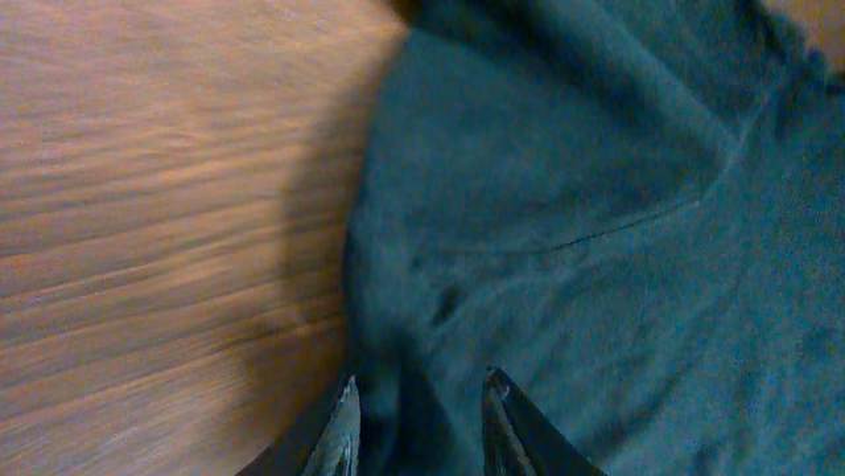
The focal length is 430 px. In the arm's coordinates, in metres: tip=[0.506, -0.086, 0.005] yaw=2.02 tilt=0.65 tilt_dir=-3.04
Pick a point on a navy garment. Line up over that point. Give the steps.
Navy garment: pixel (597, 242)
Going straight down, the gripper lands at: (407, 380)
Offset right in the image ~ 0.059 m
Offset up in the image ~ 0.038 m
Image right, in the arm's axes = (cos(yaw), sin(yaw)) = (cos(2.02), sin(2.02)) = (-0.434, 0.901)
Image up, in the arm's axes = (-sin(yaw), cos(yaw)) = (-0.901, -0.434)
Move = offset right * image right + offset up * image up = 0.059 * (-0.434, 0.901) + 0.038 * (-0.901, -0.434) = (-0.060, 0.037) m
Goal = tip + move = (0.506, -0.086) + (-0.060, 0.037) = (0.446, -0.049) m
Distance to move = sqrt((-0.060)**2 + 0.037**2) = 0.070 m
Lined up before moving (within 0.02 m)? 0.070 >= 0.02, so no
